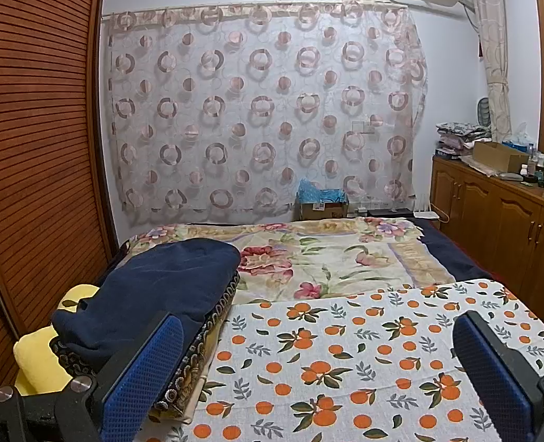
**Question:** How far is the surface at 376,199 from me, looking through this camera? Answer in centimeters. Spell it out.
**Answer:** Two hundred nine centimetres

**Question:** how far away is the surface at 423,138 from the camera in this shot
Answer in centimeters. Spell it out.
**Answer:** One hundred ninety-nine centimetres

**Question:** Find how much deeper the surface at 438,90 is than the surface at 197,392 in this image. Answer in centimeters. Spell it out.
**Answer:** One hundred fifty-three centimetres

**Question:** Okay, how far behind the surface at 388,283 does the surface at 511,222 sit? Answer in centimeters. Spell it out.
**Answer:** Thirty-two centimetres

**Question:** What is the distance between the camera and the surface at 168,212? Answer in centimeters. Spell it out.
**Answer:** Two hundred nine centimetres

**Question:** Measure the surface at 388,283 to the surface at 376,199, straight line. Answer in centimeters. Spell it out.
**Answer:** One hundred twenty-one centimetres

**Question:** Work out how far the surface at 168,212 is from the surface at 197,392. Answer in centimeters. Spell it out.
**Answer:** One hundred eighty-seven centimetres

